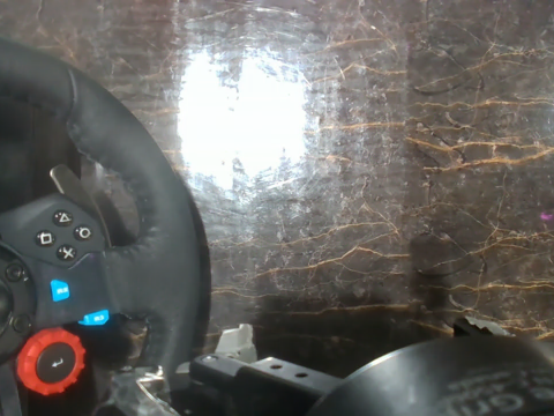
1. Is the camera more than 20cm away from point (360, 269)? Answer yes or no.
Yes
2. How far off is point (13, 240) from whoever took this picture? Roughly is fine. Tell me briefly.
It's roughly 28cm from the lens.
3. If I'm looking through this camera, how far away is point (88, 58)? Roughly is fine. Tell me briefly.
It's about 42cm away.
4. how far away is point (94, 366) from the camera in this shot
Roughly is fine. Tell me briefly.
42cm from the camera.
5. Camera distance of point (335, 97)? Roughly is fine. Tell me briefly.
Roughly 42cm.
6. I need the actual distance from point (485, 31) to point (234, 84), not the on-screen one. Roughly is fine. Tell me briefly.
Just about 20cm.
